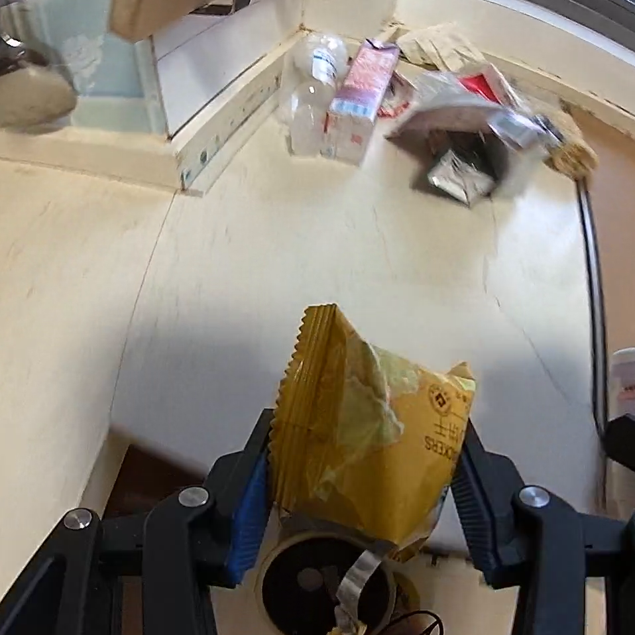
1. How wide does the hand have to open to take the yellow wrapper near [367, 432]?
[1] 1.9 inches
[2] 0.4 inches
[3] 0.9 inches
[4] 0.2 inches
1
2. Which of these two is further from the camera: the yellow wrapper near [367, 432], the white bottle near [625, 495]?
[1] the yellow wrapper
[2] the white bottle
2
